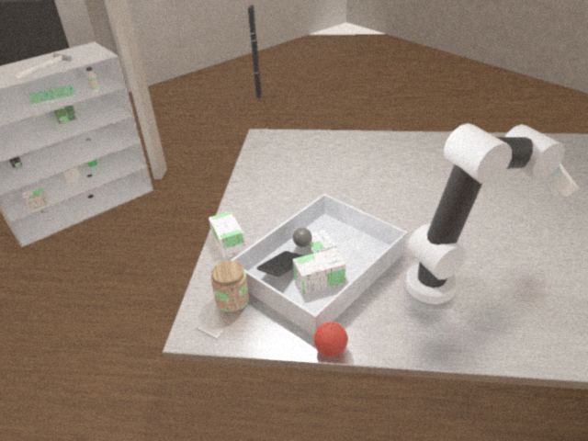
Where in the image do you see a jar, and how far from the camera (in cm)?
(230,286), 124.2 cm

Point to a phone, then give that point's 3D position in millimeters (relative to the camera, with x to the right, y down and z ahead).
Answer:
(279,264), at (-39, 119, 1367)

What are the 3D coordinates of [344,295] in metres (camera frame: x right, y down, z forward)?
(0.124, 0.186, 1.250)

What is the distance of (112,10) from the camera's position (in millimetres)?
2590

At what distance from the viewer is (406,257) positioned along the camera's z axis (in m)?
1.430

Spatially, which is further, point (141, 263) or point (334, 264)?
point (141, 263)

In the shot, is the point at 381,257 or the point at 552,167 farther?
the point at 381,257

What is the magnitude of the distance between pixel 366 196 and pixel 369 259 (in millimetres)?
315

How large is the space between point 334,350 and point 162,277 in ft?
5.145

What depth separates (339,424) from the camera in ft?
6.090

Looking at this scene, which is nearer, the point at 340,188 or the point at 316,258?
the point at 316,258

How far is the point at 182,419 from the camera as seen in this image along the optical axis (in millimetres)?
1900

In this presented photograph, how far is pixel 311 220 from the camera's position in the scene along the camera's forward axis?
1.563 meters

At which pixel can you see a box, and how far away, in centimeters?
(319, 271), 129.6 centimeters

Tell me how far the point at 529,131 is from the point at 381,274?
0.514 metres

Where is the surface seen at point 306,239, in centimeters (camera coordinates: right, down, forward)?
(3.5, 5.3, 141.5)

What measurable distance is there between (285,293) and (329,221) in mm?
329

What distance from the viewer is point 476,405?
1.889m

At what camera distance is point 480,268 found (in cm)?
138.2

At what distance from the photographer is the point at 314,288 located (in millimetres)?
1328
